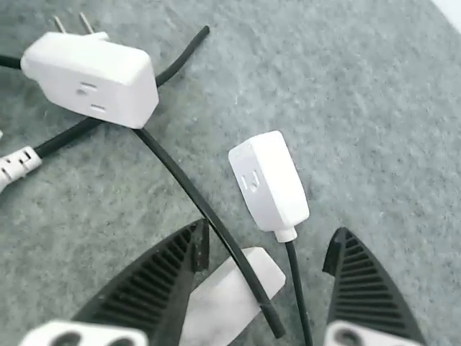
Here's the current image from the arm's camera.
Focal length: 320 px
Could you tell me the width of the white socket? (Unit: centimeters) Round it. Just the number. 3
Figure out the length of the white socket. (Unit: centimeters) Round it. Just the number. 6
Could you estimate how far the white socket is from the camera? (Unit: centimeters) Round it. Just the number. 16
